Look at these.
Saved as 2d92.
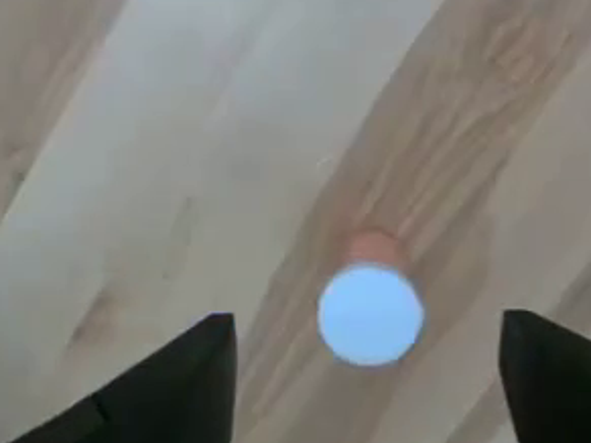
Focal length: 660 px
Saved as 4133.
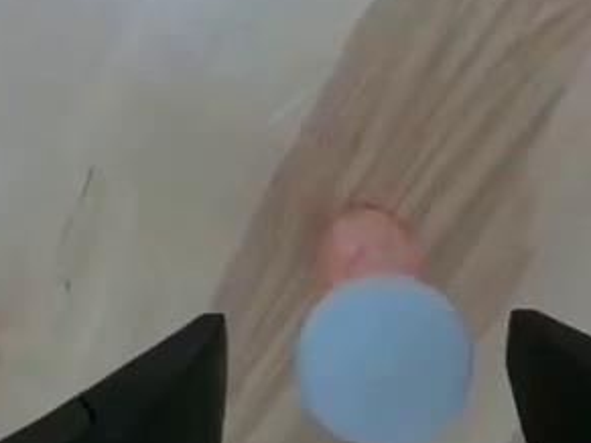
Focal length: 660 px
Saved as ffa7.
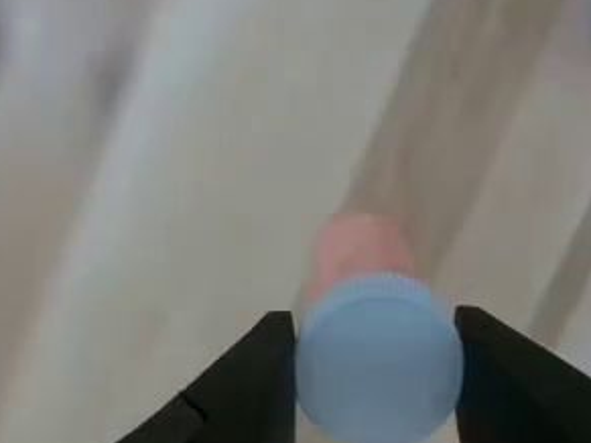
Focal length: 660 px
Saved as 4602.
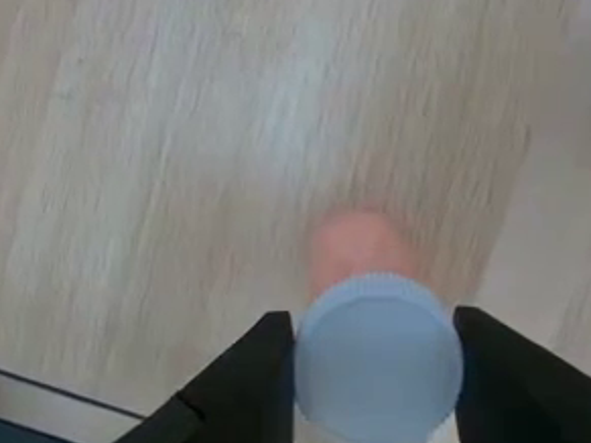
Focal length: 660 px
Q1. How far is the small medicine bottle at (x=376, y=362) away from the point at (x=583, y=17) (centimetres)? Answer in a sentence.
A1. Measured point to point, the small medicine bottle at (x=376, y=362) and the point at (x=583, y=17) are 24.1 centimetres apart.

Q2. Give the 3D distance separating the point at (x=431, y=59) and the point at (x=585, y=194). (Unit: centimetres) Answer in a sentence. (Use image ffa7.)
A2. The Euclidean distance from the point at (x=431, y=59) to the point at (x=585, y=194) measures 8.2 centimetres.

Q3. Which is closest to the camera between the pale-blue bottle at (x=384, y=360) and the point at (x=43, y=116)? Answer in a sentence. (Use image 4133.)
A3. From the camera's viewpoint, the closer of the pale-blue bottle at (x=384, y=360) and the point at (x=43, y=116) is the pale-blue bottle at (x=384, y=360).

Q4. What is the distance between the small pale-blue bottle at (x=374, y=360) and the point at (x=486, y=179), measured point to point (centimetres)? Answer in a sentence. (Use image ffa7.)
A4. The direct distance between the small pale-blue bottle at (x=374, y=360) and the point at (x=486, y=179) works out to 17.2 centimetres.

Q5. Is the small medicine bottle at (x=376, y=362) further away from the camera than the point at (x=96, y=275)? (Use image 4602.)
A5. No.

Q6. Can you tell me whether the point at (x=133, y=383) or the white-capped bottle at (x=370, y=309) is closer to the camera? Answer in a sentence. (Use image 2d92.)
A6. Comparing how far the point at (x=133, y=383) and the white-capped bottle at (x=370, y=309) are from the camera, the nearer is the point at (x=133, y=383).

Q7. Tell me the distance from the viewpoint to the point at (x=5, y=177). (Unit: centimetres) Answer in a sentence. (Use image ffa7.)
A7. The point at (x=5, y=177) has a depth from the camera of 24.0 centimetres.

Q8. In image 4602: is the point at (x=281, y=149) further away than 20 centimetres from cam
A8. No.

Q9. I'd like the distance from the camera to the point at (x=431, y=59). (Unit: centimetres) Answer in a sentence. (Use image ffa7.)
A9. The point at (x=431, y=59) sits 24.5 centimetres from the camera.

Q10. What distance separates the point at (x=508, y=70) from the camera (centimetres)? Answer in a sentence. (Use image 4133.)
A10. The point at (x=508, y=70) is at a depth of 14.5 centimetres.

